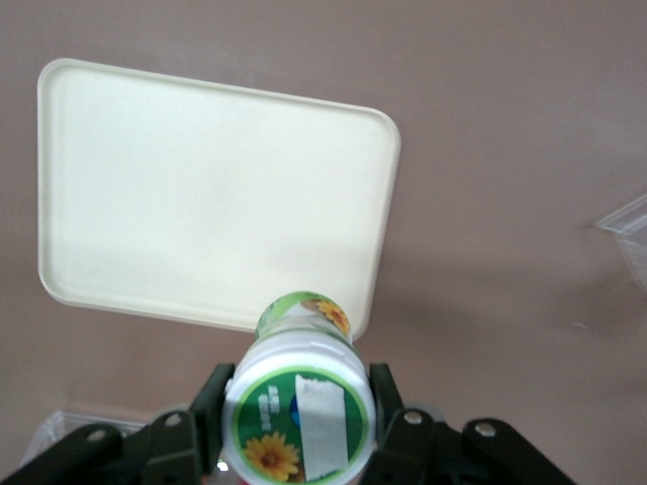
Input: Can you estimate how long the tray @ (212, 192) is? Report lengths in inches. No need to be exact.
Output: About 15 in
Input: Which is nearer in depth, the green gum @ (299, 399) or the tray @ (212, 192)?
Output: The green gum
Input: how wide would u say the tray @ (212, 192) is
Report lengths in inches. No need to be exact.
Output: About 11 in
